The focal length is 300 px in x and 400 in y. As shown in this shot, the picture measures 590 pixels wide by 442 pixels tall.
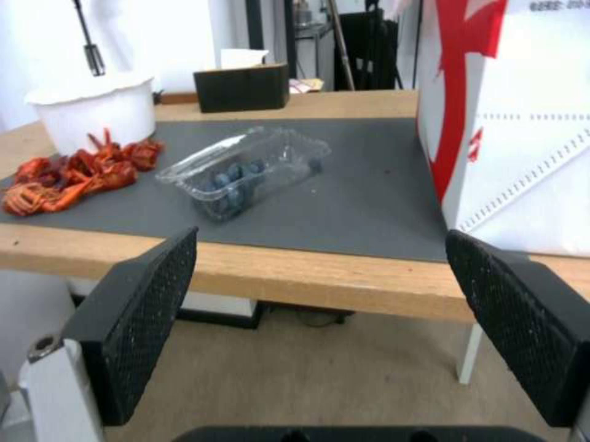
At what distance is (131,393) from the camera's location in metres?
0.08

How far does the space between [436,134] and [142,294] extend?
33.4cm

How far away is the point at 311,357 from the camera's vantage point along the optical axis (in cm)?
117.2

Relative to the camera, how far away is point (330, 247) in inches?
12.02

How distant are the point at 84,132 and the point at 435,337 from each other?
124.6cm

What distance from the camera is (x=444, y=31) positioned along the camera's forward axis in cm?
29.4

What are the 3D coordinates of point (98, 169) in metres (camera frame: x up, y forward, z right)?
(0.064, 0.472, -0.315)

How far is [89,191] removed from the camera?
0.43m

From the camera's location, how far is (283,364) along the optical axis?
45.47 inches

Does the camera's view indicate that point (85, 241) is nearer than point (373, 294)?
No

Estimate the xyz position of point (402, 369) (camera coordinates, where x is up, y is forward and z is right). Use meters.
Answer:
(-0.408, 1.105, 0.396)

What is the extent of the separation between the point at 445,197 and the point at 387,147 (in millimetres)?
210

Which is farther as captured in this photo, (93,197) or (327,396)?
(327,396)

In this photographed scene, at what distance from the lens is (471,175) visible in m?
0.26

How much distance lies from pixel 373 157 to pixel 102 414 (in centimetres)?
45.2

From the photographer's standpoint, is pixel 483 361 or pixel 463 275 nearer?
pixel 463 275

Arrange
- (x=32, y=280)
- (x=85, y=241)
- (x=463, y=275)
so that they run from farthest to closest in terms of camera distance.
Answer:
1. (x=32, y=280)
2. (x=85, y=241)
3. (x=463, y=275)

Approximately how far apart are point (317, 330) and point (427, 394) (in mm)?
447

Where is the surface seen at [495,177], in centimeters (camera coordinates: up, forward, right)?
(2.9, 25.3, 17.1)

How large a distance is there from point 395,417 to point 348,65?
215.3 cm

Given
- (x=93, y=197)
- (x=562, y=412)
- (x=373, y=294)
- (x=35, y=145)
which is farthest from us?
(x=35, y=145)

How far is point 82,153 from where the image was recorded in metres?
0.47

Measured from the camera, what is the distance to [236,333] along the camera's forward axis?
1.29m
